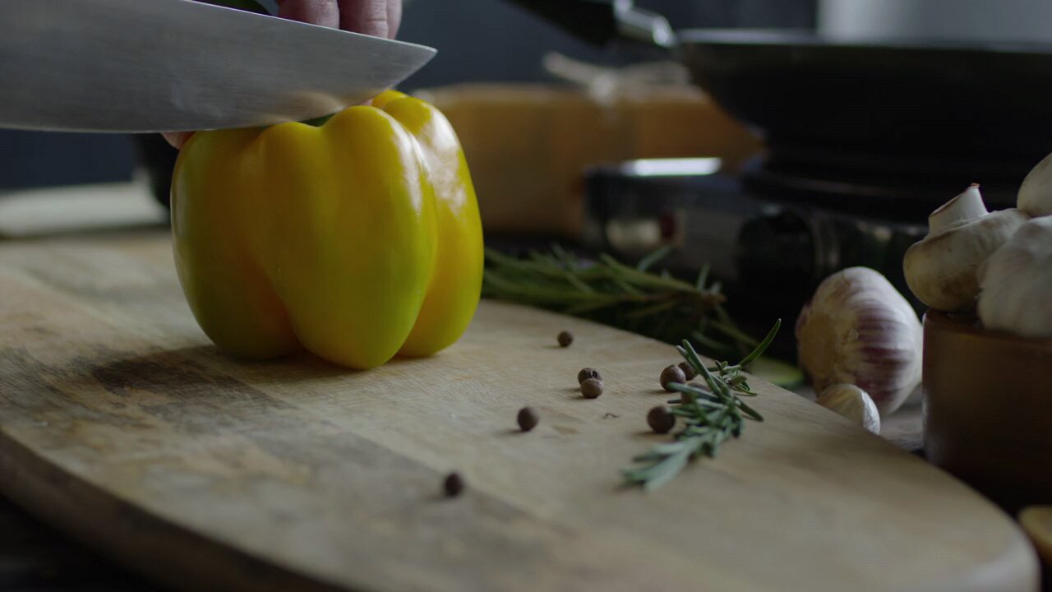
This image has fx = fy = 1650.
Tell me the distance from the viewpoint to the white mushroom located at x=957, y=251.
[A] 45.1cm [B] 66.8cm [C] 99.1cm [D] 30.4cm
[A]
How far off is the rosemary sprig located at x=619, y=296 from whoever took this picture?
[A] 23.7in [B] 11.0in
[A]
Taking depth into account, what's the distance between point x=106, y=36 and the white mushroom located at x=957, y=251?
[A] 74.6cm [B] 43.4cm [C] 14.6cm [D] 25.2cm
[D]
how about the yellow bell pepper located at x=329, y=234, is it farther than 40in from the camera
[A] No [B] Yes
[A]
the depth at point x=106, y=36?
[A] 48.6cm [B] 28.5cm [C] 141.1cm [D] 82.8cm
[A]
